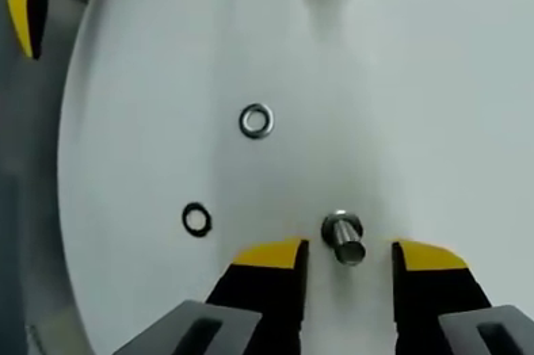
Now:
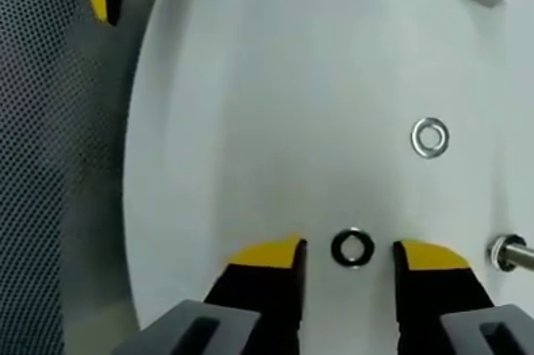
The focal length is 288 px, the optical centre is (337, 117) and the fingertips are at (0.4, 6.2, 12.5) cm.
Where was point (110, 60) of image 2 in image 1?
[46, 86]
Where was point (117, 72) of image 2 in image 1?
[50, 97]
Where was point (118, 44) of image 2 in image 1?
[50, 72]
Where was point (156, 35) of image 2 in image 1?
[77, 63]
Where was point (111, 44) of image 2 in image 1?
[46, 72]
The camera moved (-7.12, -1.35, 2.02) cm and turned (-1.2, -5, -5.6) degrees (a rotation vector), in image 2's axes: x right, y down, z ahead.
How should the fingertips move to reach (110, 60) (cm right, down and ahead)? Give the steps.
Match in image 1: (46, 86)
Lens distortion: too large to triangulate
Depth ≈ 13.8 cm
Right of the camera ≈ -14.4 cm
Down from the camera ≈ -3.6 cm
From the fingertips = (right, down, depth) − fingertips = (-14.4, -3.6, 13.8) − (0.4, 6.2, 12.5) = (-14.8, -9.8, 1.3) cm
Between the fingers? no
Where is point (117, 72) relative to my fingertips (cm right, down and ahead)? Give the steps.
Match in image 1: (50, 97)
Lens distortion: too large to triangulate
Depth ≈ 14.3 cm
Right of the camera ≈ -14.1 cm
Down from the camera ≈ -2.9 cm
From the fingertips = (right, down, depth) − fingertips = (-14.1, -2.9, 14.3) − (0.4, 6.2, 12.5) = (-14.5, -9.1, 1.8) cm
Between the fingers? no
